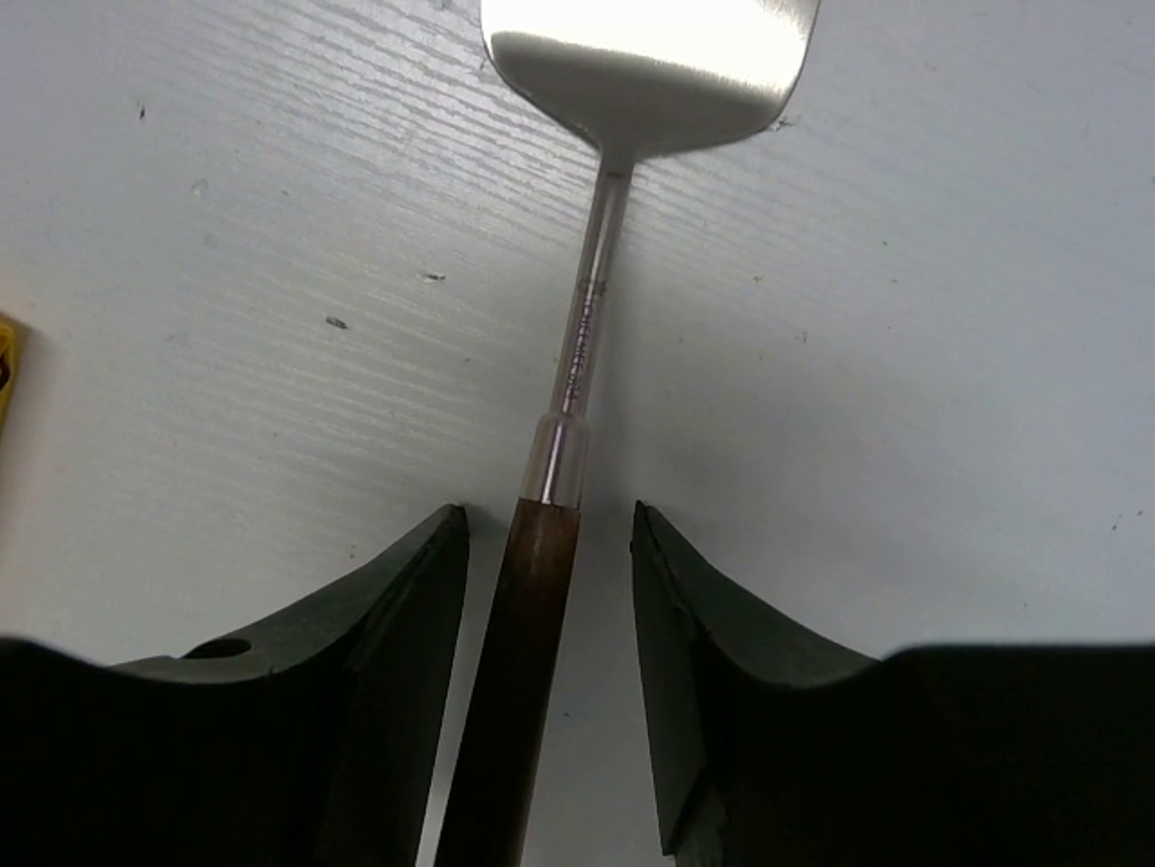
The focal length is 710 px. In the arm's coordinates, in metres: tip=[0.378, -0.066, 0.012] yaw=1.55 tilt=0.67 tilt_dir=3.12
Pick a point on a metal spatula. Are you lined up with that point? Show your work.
Metal spatula: pixel (646, 76)
Going straight down, the gripper lands at: (548, 523)
Error right in the image ≈ 0.018 m
Error up in the image ≈ 0.086 m
Image right, in the arm's axes = (cos(yaw), sin(yaw)) = (cos(1.55), sin(1.55)) = (0.021, 1.000)
Image up, in the arm's axes = (-sin(yaw), cos(yaw)) = (-1.000, 0.021)
Move = error right × image right + error up × image up = 0.018 × (0.021, 1.000) + 0.086 × (-1.000, 0.021) = (-0.086, 0.020) m
Goal = tip + move = (0.378, -0.066) + (-0.086, 0.020) = (0.292, -0.046) m
Length of the move = √((-0.086)² + 0.020²) = 0.088 m
Lined up (within 0.02 m)? 0.088 ≥ 0.02, so no
